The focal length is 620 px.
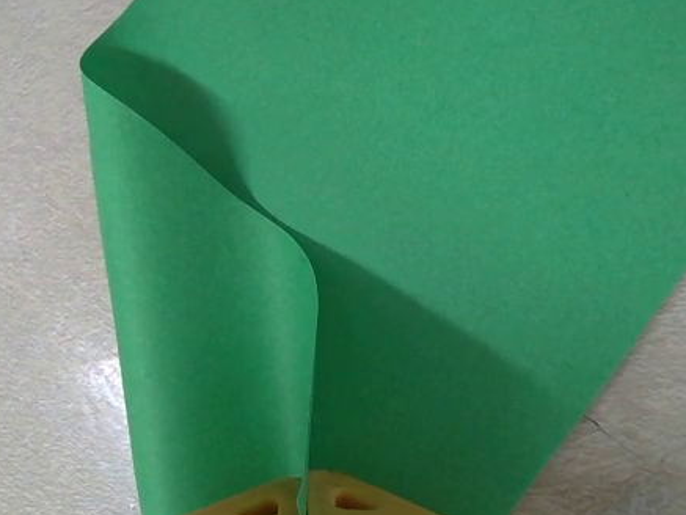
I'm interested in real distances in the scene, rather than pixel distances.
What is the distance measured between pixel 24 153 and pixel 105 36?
0.027 meters

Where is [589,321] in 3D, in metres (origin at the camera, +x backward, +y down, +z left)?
(-0.086, 0.009, -0.033)

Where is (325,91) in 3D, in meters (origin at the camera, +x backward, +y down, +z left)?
(-0.099, -0.026, 0.003)

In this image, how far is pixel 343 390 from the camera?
9.4cm

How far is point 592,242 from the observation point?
8.6cm

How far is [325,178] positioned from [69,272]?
5.2cm

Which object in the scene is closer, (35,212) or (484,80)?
(484,80)

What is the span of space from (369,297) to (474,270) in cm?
1.6

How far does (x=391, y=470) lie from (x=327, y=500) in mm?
14

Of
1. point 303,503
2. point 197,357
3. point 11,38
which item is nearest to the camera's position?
point 303,503

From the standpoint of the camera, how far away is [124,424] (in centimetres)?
10.5

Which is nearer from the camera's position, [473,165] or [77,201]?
[473,165]

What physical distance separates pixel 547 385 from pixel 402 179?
36 millimetres

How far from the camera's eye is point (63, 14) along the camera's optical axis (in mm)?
117

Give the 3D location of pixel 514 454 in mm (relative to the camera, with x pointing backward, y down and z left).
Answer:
(-87, 28, -24)

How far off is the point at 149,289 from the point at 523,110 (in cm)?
6.5

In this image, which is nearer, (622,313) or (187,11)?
(622,313)

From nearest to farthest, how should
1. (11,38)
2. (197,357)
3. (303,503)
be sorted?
(303,503)
(197,357)
(11,38)

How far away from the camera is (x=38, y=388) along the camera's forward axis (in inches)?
4.36

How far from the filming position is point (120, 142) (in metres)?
0.107

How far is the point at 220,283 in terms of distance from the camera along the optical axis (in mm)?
100

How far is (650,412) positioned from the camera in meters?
0.084

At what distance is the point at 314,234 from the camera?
9.7 cm
